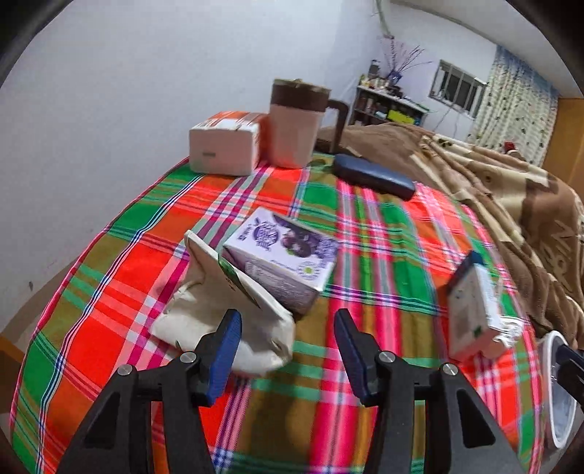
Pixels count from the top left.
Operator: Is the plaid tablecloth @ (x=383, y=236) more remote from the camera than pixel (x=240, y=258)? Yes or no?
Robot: Yes.
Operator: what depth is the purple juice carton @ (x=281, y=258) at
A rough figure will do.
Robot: Somewhere near 6 inches.
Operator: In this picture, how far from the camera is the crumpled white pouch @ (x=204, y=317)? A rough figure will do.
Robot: Roughly 5 inches from the viewpoint.
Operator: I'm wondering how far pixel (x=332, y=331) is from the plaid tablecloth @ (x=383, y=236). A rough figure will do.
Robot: About 5 inches.
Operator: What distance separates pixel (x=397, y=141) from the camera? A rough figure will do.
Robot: It's about 24 inches away.
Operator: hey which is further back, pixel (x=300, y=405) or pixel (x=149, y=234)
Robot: I'd go with pixel (x=149, y=234).
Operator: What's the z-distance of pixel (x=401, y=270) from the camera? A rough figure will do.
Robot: Close to 8 inches.
